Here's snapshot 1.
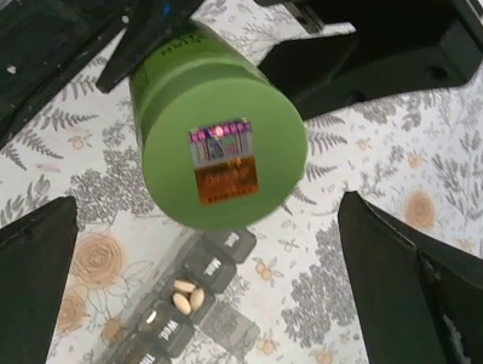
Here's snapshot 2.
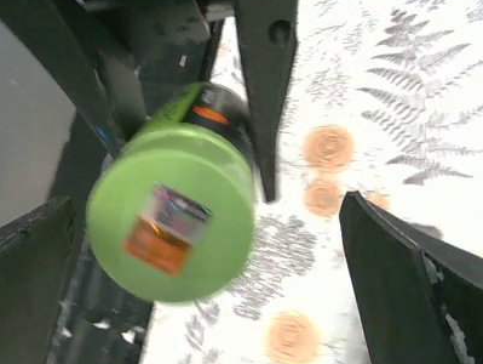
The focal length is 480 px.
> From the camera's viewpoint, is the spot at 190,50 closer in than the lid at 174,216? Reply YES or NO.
NO.
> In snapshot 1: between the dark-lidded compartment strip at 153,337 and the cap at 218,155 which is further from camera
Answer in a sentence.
Comparing the dark-lidded compartment strip at 153,337 with the cap at 218,155, the object at greater depth is the dark-lidded compartment strip.
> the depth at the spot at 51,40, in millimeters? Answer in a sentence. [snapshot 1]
The distance from the camera to the spot at 51,40 comes out to 365 millimetres.
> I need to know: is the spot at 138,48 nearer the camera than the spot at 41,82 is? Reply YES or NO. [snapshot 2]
YES.
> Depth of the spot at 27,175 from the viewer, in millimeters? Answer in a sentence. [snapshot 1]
The z-distance from the camera to the spot at 27,175 is 347 millimetres.
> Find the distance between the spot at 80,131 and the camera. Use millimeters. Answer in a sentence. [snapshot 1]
The spot at 80,131 lies at roughly 367 millimetres from the camera.
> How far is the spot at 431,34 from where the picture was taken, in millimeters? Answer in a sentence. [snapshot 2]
From the lens, the spot at 431,34 is about 389 millimetres away.
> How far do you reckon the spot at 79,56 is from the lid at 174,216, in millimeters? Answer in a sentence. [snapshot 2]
The vector from the spot at 79,56 to the lid at 174,216 has a length of 68 millimetres.
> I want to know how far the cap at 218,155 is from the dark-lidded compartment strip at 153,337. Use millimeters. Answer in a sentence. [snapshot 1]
Measured in 3D, the distance from the cap at 218,155 to the dark-lidded compartment strip at 153,337 is 255 millimetres.
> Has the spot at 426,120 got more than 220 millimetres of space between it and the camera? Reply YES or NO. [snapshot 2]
YES.
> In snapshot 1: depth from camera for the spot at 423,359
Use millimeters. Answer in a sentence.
The distance from the camera to the spot at 423,359 is 96 millimetres.
